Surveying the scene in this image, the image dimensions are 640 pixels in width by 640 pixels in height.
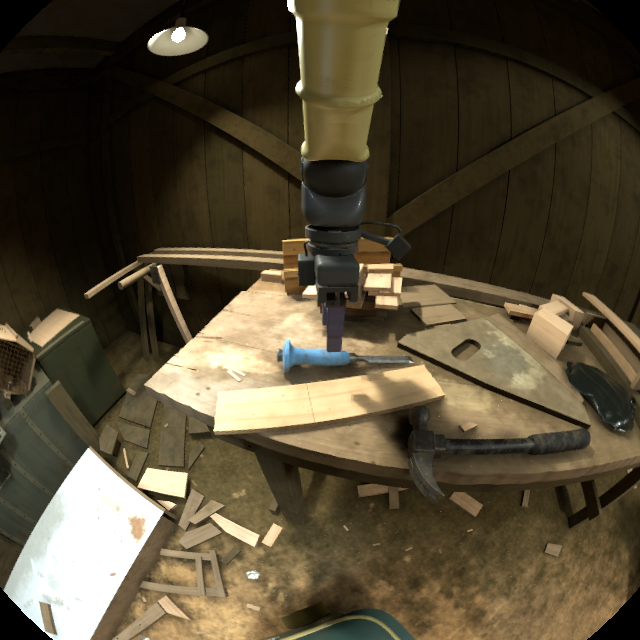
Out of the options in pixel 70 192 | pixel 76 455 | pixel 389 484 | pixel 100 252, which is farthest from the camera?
pixel 100 252

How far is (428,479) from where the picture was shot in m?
0.211

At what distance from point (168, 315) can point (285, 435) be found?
64.29 inches

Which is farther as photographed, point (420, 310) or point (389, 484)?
point (420, 310)

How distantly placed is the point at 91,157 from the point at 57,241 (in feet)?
2.276

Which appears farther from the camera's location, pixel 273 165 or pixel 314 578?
pixel 273 165

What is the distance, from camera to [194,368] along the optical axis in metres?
0.398

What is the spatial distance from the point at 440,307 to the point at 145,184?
5.294 feet

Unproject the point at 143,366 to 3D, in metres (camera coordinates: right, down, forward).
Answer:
(-1.278, 0.337, 1.487)

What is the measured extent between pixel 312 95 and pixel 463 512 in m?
1.289

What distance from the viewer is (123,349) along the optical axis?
163.7 centimetres

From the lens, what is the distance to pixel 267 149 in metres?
0.832

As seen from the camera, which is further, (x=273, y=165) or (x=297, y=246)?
(x=273, y=165)

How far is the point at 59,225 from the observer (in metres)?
1.019

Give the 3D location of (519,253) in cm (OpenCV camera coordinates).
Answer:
(81.1, -27.0, 77.0)

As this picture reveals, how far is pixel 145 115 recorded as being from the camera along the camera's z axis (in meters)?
0.843

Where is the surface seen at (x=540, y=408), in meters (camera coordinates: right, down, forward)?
(0.369, 0.148, 0.287)

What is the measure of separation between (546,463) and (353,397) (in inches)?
12.43

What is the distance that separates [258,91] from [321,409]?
1.175 meters

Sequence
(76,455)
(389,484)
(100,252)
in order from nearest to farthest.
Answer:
(389,484)
(76,455)
(100,252)

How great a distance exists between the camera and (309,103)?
5.82 inches

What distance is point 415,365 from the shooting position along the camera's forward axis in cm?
41.0

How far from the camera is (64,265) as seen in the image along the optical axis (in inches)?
45.07
